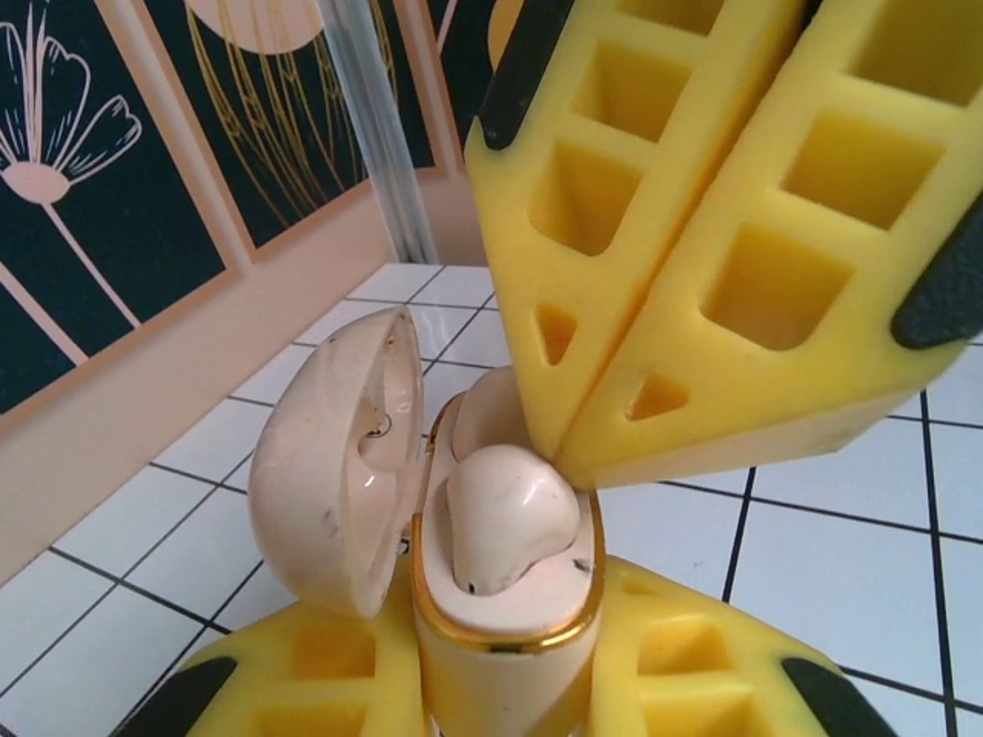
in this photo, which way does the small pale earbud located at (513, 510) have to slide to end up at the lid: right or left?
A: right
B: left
B: left
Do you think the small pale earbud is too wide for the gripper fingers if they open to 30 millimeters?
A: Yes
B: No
B: No
